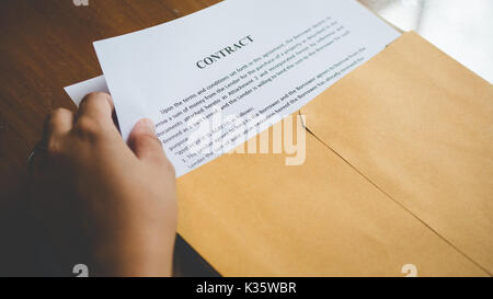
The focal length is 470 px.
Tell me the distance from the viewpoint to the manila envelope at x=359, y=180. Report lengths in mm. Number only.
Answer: 328
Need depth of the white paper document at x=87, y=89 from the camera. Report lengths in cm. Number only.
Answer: 37.0
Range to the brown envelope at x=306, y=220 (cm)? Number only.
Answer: 31.3
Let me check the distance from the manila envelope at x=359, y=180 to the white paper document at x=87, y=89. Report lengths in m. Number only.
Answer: 0.218
